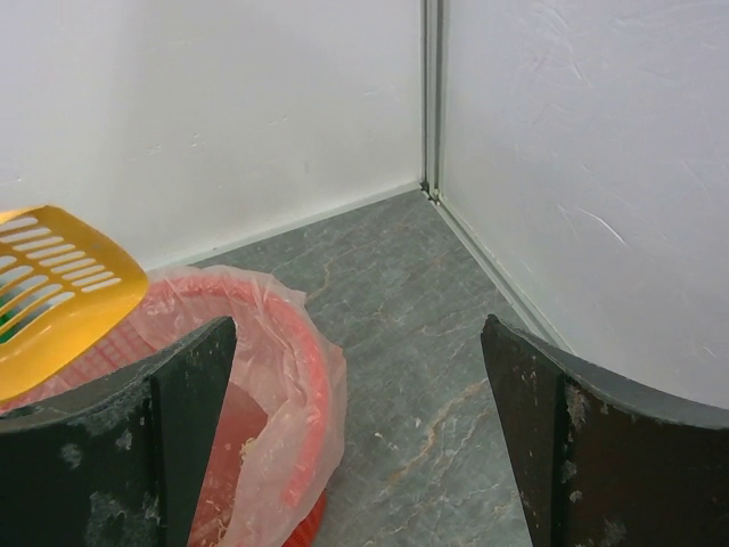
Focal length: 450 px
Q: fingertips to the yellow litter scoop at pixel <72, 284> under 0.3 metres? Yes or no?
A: yes
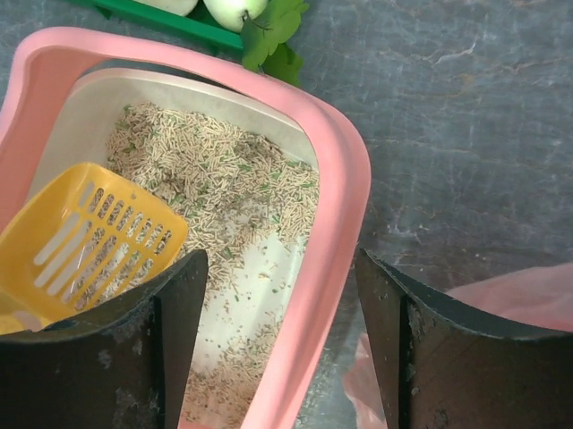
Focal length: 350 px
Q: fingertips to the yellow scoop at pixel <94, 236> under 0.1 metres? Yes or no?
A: no
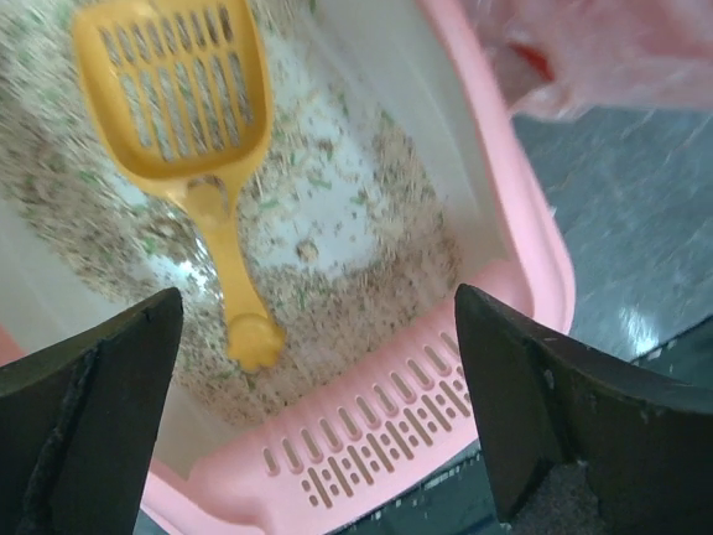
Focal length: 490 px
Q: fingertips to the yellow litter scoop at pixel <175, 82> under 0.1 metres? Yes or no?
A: no
